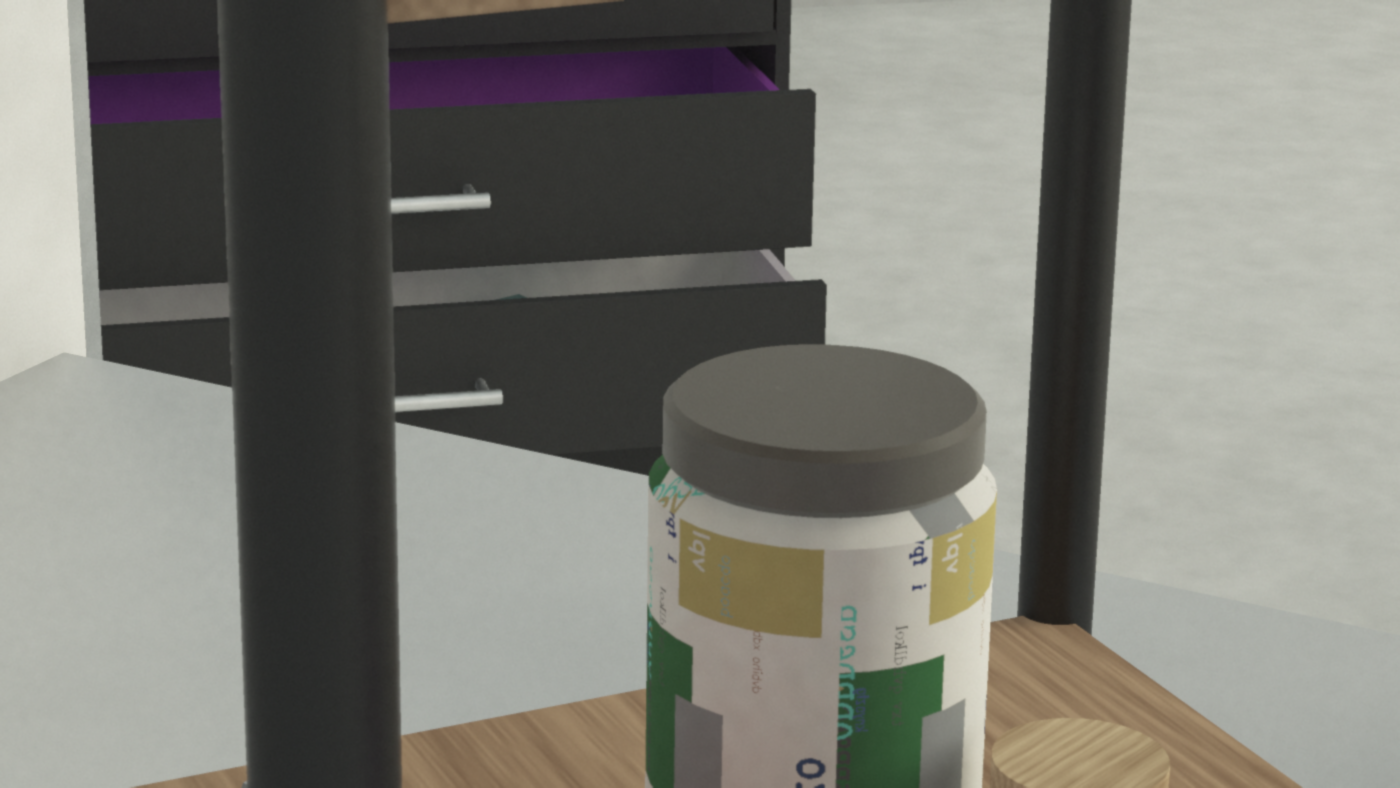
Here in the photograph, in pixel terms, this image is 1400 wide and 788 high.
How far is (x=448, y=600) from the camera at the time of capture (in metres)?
0.929

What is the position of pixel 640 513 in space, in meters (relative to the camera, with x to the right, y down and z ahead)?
(-0.018, 0.037, 0.992)

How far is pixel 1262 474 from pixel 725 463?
2.105m

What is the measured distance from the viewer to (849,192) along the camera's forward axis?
3.476m

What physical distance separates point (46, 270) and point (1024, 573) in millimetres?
395

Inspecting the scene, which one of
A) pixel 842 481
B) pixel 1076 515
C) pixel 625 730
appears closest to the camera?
pixel 842 481

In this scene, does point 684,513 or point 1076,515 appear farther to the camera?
point 1076,515

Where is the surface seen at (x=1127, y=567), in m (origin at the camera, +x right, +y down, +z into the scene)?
(0.337, 0.137, 2.530)

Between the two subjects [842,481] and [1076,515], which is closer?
[842,481]

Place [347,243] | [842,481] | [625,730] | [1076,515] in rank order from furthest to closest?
[1076,515]
[625,730]
[842,481]
[347,243]

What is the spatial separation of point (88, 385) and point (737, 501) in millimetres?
474

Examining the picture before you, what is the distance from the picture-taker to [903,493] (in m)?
0.667

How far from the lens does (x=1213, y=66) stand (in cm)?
401.0

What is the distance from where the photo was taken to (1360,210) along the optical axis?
344.2 centimetres

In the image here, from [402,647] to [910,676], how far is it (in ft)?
0.831

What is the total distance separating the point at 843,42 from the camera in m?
4.096

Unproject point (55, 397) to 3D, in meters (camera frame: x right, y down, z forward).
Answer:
(-0.217, 0.001, 1.080)

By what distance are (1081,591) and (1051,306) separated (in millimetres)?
83

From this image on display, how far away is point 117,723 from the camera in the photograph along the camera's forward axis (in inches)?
33.50

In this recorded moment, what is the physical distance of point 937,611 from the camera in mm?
678

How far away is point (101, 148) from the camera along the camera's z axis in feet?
7.303

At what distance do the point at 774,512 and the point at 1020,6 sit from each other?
3690 mm
